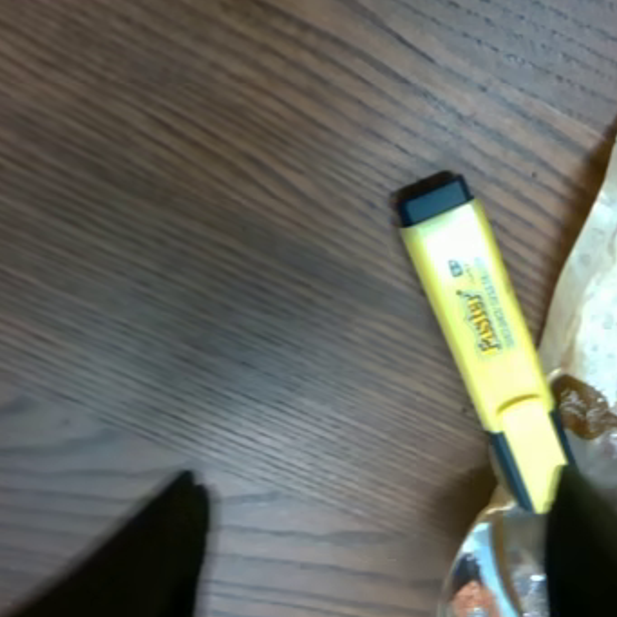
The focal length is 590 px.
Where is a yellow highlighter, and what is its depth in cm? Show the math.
Pixel: (453, 248)
Opposite edges: (454, 357), (525, 329)
Size in the image = √((525 − 454)² + (357 − 329)²) = 76 px
True size ≈ 2.4 cm
Distance = focal length × true size ÷ size in the image = 590 × 2.4 ÷ 76 = 18.6 cm
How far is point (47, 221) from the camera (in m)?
0.182
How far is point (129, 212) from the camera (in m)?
0.183
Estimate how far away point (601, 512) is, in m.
0.079
